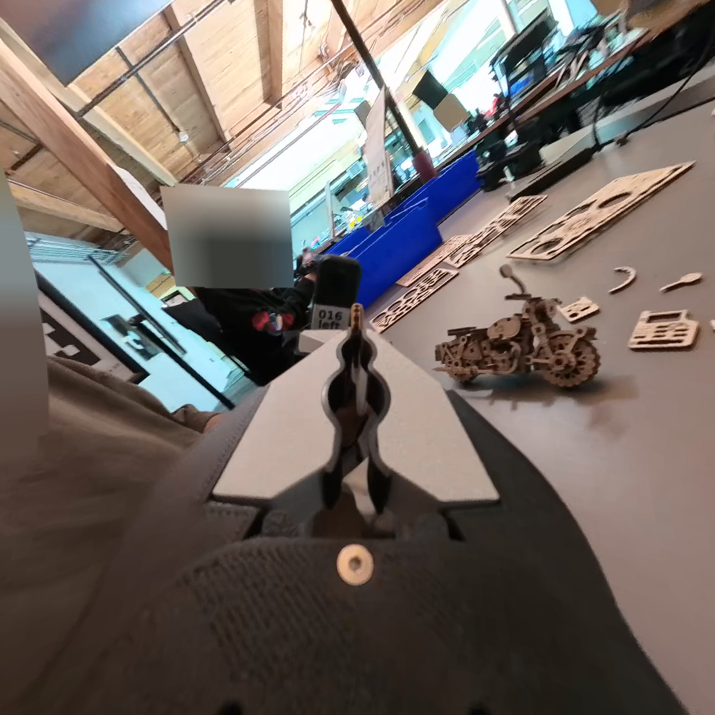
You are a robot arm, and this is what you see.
Say the depth of point (247, 33).
[A] 387.2 cm
[B] 704.4 cm
Answer:
[A] 387.2 cm
Compare point (571, 245) with point (652, 624): which one is closer to the camera?
[A] point (652, 624)
[B] point (571, 245)
Answer:
[A] point (652, 624)
How much greater is the camera distance to point (674, 133) than to point (135, 545)?
[A] 69.3 cm
[B] 16.3 cm
[C] 7.9 cm
[D] 33.7 cm
Answer:
[D] 33.7 cm
Of the two, point (428, 435) and point (85, 262), which one is farther back?
[A] point (428, 435)
[B] point (85, 262)
Answer:
[B] point (85, 262)
In three-dimensional space, how far apart are point (674, 133) and point (428, 435)?
[A] 34.7 cm
[B] 102.1 cm
[C] 175.2 cm
[D] 59.6 cm
Answer:
[D] 59.6 cm
Could you work out the distance between point (247, 33) and point (652, 624)?
[A] 590.1 cm
[B] 1046.1 cm
Answer:
[A] 590.1 cm
